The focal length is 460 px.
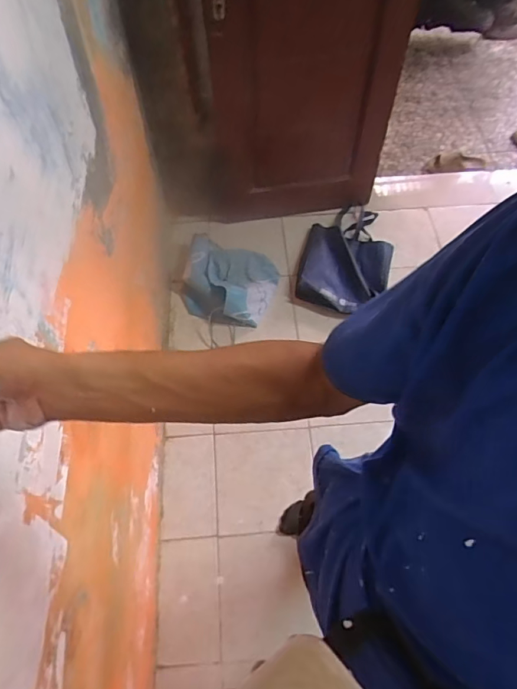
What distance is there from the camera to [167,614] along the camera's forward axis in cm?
121.0

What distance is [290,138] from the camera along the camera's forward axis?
159.6 centimetres

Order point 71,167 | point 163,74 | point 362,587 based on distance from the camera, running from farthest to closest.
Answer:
1. point 163,74
2. point 71,167
3. point 362,587

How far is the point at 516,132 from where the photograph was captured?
7.427 ft

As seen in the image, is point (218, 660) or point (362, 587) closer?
point (362, 587)

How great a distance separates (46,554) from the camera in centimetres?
59.8

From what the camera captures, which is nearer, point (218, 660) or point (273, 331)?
point (218, 660)

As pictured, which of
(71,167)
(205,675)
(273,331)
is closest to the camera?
(71,167)

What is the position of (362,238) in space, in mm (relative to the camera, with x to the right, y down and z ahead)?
(414, -424, 1845)

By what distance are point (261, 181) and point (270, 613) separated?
1.402 metres

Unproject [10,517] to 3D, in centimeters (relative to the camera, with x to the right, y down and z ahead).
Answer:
(-27.4, 19.1, 51.3)

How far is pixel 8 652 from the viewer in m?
0.493

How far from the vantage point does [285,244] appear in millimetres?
1796

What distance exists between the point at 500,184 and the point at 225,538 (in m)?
1.881

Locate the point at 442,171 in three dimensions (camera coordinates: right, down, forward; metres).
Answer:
(0.808, -0.758, 2.039)

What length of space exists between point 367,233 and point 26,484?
1593 mm

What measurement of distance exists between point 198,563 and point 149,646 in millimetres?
222

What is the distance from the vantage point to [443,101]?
235.6cm

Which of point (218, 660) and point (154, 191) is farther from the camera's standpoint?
point (154, 191)

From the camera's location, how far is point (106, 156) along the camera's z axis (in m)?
0.969

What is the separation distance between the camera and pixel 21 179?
0.586 meters

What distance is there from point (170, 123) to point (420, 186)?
1077 millimetres

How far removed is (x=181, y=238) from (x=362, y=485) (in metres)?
1.546
